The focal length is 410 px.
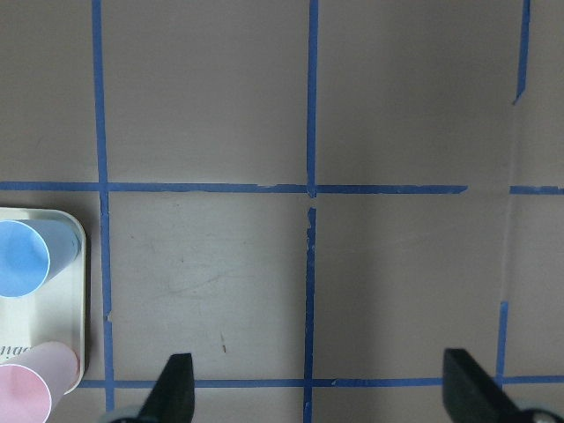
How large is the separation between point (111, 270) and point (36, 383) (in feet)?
0.486

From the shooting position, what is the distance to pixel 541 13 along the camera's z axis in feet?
1.534

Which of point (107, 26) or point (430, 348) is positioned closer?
point (107, 26)

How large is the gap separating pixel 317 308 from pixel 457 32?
36.1 centimetres

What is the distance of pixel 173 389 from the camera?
12.1 centimetres

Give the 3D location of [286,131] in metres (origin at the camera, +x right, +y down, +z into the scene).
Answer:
(0.003, -0.094, 0.471)

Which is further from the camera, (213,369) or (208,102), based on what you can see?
(213,369)

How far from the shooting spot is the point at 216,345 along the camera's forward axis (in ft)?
1.622

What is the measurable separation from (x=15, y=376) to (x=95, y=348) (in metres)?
0.084

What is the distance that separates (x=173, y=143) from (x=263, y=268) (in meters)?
0.180

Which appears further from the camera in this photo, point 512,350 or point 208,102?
point 512,350

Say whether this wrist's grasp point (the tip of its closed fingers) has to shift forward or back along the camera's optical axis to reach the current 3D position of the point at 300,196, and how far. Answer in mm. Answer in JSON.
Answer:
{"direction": "forward", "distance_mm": 319}

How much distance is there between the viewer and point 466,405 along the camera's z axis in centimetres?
12.7

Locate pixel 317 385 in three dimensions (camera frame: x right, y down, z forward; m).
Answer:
(0.041, 0.213, 0.504)

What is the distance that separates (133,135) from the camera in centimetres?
46.6

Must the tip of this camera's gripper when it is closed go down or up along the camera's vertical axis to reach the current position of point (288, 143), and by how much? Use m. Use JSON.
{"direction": "up", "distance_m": 0.138}

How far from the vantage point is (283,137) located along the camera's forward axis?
1.548 ft

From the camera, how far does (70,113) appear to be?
0.461 m

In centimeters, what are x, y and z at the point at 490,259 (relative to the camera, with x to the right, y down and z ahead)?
(25.0, 5.6, 49.6)

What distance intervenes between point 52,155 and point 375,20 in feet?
1.305

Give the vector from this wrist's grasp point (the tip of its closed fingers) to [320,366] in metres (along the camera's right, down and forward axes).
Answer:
(0.032, 0.130, 0.342)

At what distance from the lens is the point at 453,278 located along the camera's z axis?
49.6 cm

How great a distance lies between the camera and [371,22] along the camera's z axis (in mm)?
462

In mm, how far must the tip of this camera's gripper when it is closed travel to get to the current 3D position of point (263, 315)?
341

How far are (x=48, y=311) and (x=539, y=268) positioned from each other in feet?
1.943
